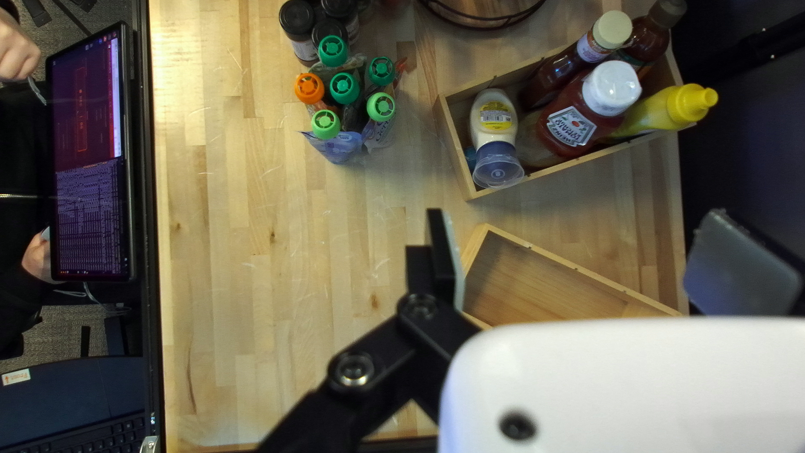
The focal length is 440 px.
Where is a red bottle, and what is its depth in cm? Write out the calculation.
Pixel: (580, 118)
Opposite edges: (568, 85), (611, 131)
Size in the image = sqrt((611 - 568)^2 + (131 - 85)^2) = 63 px
True size: about 7.0 cm
Distance = focal length * true size / size in the image = 440 * 7.0 / 63 = 48.9 cm
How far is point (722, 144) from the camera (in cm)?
77.5
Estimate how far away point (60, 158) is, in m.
0.687
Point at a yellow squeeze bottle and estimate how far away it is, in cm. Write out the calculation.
Pixel: (669, 110)
Opposite edges: (658, 92), (664, 129)
Size in the image = sqrt((664 - 658)^2 + (129 - 92)^2) = 37 px
True size: about 4.2 cm
Distance = focal length * true size / size in the image = 440 * 4.2 / 37 = 49.9 cm
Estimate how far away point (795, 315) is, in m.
0.110
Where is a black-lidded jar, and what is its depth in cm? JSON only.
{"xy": [294, 25], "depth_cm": 53.2}
